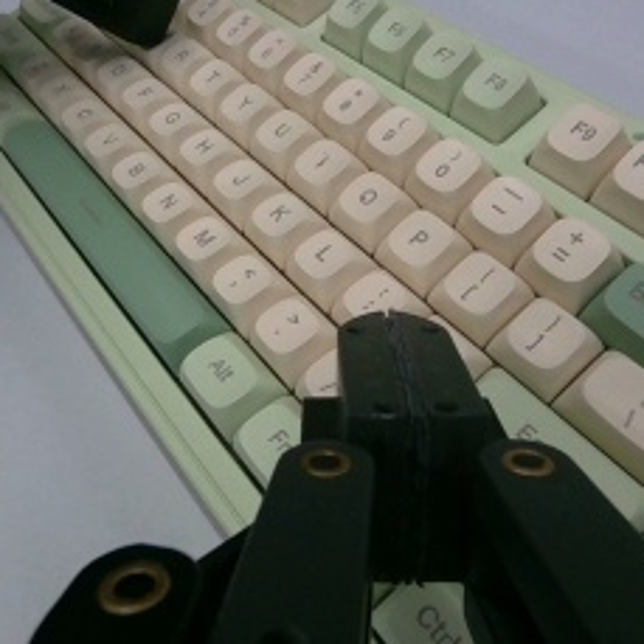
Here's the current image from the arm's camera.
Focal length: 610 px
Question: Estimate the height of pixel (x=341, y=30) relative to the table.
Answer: 1.4 inches

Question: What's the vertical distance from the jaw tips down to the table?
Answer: 1.9 inches

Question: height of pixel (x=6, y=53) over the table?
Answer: 1.1 inches

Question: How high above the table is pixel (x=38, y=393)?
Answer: 0.0 inches

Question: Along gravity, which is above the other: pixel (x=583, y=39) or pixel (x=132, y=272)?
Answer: pixel (x=132, y=272)

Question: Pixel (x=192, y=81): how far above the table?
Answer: 1.2 inches

